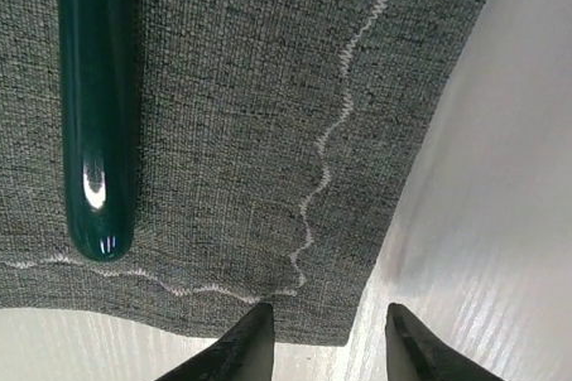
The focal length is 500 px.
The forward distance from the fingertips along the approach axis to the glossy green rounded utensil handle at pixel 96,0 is 2cm.
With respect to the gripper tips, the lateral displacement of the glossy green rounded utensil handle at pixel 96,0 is 5cm left.
